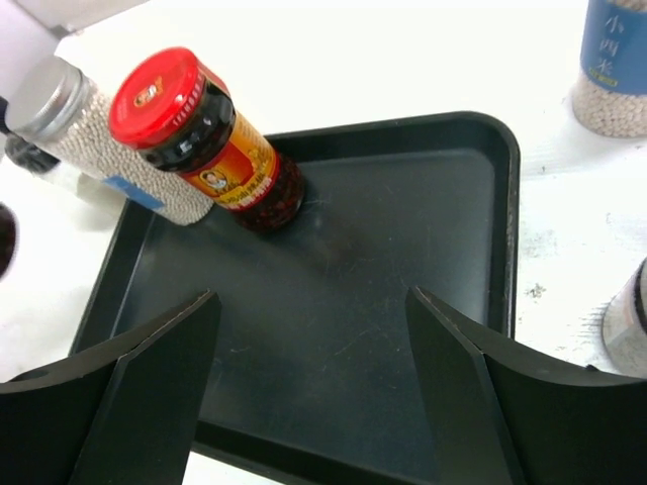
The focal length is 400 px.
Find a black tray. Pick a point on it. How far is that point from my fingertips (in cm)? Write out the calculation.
Where the fingertips would meet: pixel (311, 297), depth ≈ 14.9 cm
Black tray: pixel (411, 202), depth ≈ 27.8 cm
Ahead = object depth − fingertip depth = 27.8 − 14.9 = 12.9 cm
Right of the fingertips ≈ 6.5 cm
Down from the fingertips ≈ -5.0 cm
Total distance = √(ahead² + right² + down²) = √(12.9² + 6.5² + (-5.0)²) = 15.3 cm
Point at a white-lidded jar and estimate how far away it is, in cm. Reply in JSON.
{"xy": [59, 108], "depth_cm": 24.1}
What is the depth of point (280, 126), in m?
0.36
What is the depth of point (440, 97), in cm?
30.1
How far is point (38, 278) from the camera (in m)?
0.44
